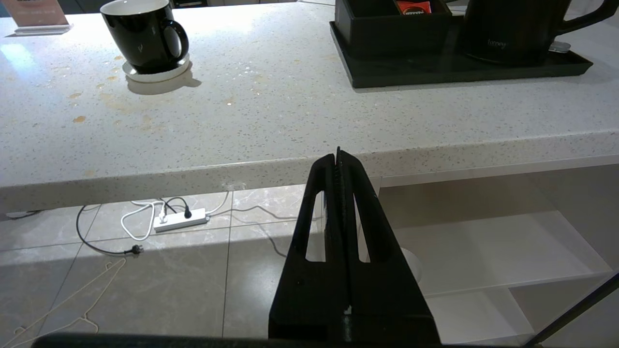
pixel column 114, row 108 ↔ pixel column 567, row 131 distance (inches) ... 22.2
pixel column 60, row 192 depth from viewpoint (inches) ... 12.4
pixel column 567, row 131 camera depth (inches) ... 13.8
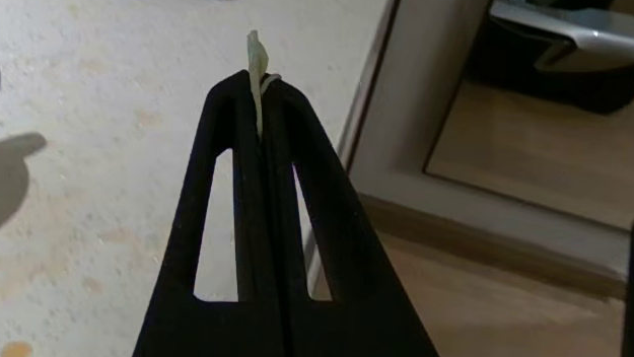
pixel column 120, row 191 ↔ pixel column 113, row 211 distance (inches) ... 0.7
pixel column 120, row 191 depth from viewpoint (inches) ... 16.2
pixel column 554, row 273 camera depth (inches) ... 57.7
